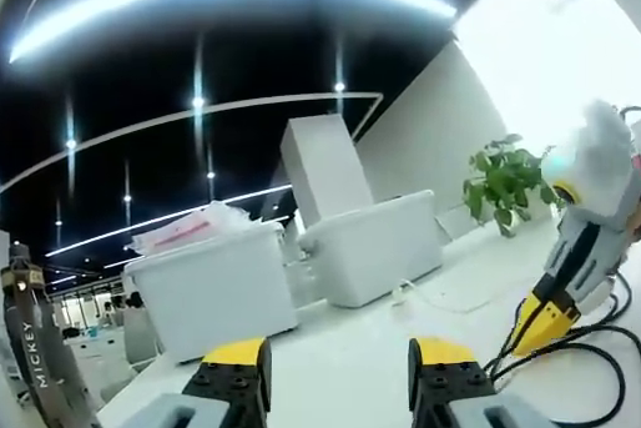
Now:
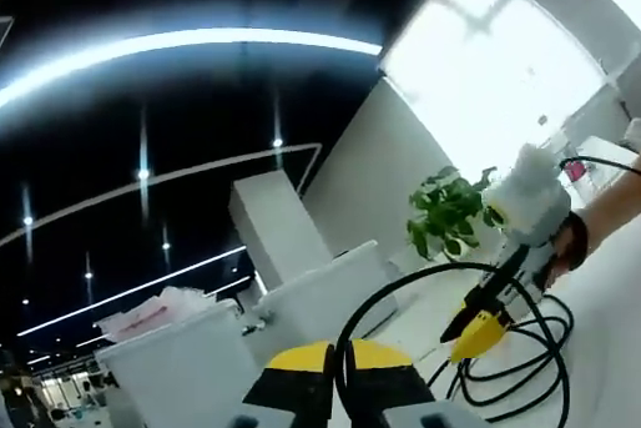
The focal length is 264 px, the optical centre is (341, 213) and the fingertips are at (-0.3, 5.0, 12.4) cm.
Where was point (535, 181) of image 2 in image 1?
[609, 149]
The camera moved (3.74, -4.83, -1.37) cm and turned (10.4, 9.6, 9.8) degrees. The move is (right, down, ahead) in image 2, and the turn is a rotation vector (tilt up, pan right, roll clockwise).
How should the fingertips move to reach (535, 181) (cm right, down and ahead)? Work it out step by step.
Same point in image 1: (609, 149)
Lens distortion: too large to triangulate
Estimated depth ≈ 18.0 cm
Right of the camera ≈ 16.7 cm
Down from the camera ≈ -2.7 cm
From the fingertips = (right, down, depth) - fingertips = (16.7, -2.7, 18.0) - (-0.3, 5.0, 12.4) = (17.0, -7.7, 5.6) cm
Between the fingers? no
